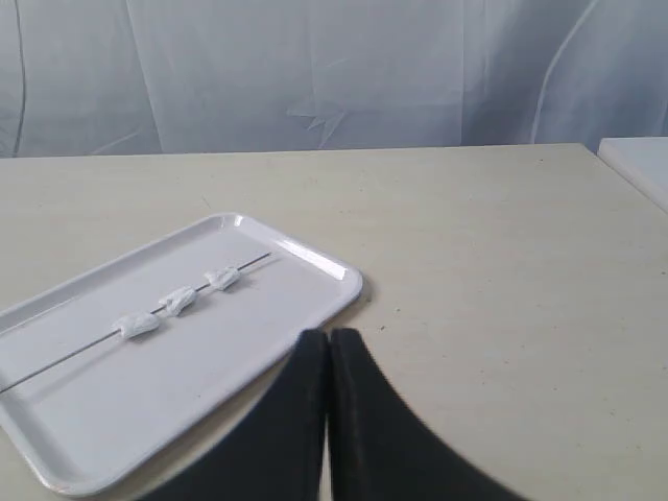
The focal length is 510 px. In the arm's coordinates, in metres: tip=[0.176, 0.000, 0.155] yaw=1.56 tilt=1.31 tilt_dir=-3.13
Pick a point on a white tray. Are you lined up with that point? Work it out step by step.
White tray: at (91, 418)
Where the gripper would land, going straight down: below the image
Offset right in the image ~ -0.156 m
Offset up in the image ~ 0.118 m
Image right, in the arm's axes = (cos(yaw), sin(yaw)) = (cos(1.56), sin(1.56)) = (0.011, 1.000)
Image up, in the arm's axes = (-sin(yaw), cos(yaw)) = (-1.000, 0.011)
Move = offset right * image right + offset up * image up = -0.156 * (0.011, 1.000) + 0.118 * (-1.000, 0.011) = (-0.120, -0.155) m
Target = tip + move = (0.176, 0.000) + (-0.120, -0.155) = (0.056, -0.155) m
Distance to move = sqrt((-0.120)**2 + (-0.155)**2) = 0.196 m
Lined up (within 0.02 m)? 0.196 >= 0.02, so no
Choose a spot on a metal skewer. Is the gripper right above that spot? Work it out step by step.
Metal skewer: at (108, 336)
Where the gripper would land, going straight down: below the image
Offset right in the image ~ -0.173 m
Offset up in the image ~ 0.190 m
Image right, in the arm's axes = (cos(yaw), sin(yaw)) = (cos(1.56), sin(1.56)) = (0.011, 1.000)
Image up, in the arm's axes = (-sin(yaw), cos(yaw)) = (-1.000, 0.011)
Move = offset right * image right + offset up * image up = -0.173 * (0.011, 1.000) + 0.190 * (-1.000, 0.011) = (-0.192, -0.171) m
Target = tip + move = (0.176, 0.000) + (-0.192, -0.171) = (-0.016, -0.171) m
Distance to move = sqrt((-0.192)**2 + (-0.171)**2) = 0.257 m
Lined up (within 0.02 m)? 0.257 >= 0.02, so no
